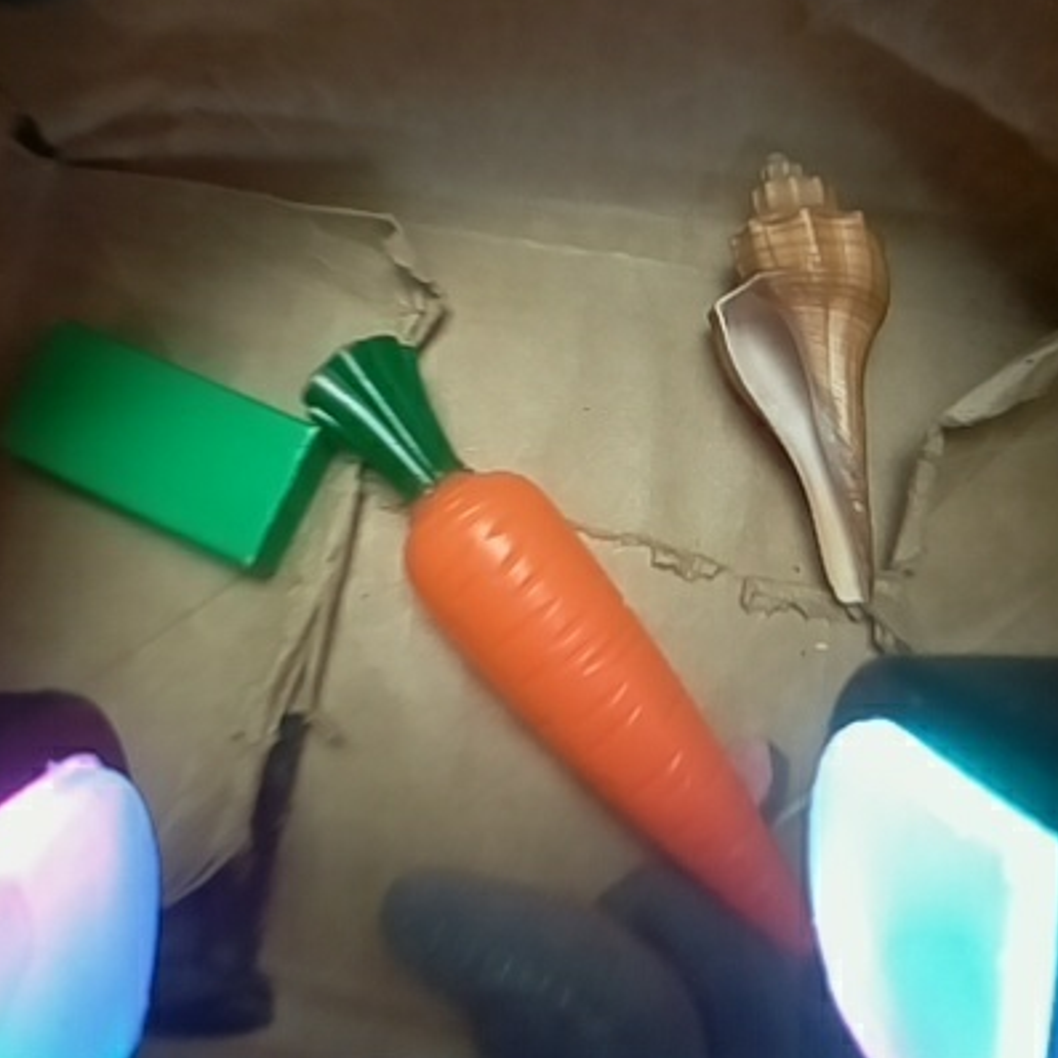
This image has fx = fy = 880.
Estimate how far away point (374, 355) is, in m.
0.166
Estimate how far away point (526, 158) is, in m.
0.188
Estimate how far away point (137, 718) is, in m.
0.168
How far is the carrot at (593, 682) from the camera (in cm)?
15.2
